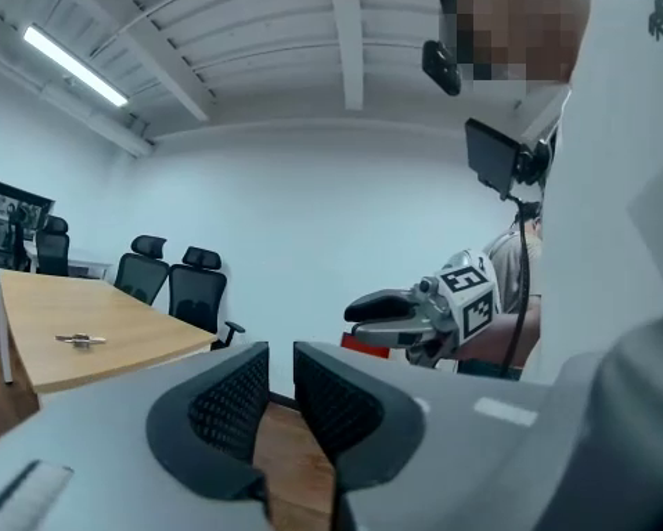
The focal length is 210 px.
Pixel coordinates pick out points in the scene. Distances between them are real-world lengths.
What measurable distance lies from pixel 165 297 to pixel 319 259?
1.306 meters

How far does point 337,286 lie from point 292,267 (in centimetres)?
32.8

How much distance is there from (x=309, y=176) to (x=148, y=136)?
81.72 inches

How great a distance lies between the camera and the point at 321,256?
4.655 ft

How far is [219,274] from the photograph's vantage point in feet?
4.578

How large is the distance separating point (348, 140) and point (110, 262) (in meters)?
2.725

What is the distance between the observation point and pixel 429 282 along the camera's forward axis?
0.270m

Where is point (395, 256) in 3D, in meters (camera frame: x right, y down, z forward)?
(0.423, -0.056, 1.400)

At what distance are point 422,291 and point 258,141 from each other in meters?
1.788

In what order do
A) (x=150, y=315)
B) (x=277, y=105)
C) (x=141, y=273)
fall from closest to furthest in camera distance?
(x=150, y=315), (x=141, y=273), (x=277, y=105)

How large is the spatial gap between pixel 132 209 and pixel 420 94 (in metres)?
2.971

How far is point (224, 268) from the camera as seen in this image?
4.751 ft

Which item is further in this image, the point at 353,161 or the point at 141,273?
the point at 353,161

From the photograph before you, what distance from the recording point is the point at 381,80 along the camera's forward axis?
128.6cm

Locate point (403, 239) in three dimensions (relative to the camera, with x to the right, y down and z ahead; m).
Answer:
(0.485, -0.166, 1.405)

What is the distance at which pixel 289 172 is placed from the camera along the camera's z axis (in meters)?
1.473

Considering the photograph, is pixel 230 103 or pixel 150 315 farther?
pixel 230 103

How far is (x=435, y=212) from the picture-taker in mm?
1406

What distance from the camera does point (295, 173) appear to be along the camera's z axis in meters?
1.470

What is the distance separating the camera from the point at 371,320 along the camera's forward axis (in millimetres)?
264

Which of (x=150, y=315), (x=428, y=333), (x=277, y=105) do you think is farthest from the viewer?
(x=277, y=105)

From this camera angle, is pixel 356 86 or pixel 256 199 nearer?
pixel 356 86

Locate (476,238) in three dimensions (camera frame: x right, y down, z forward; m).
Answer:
(1.035, -0.171, 1.386)
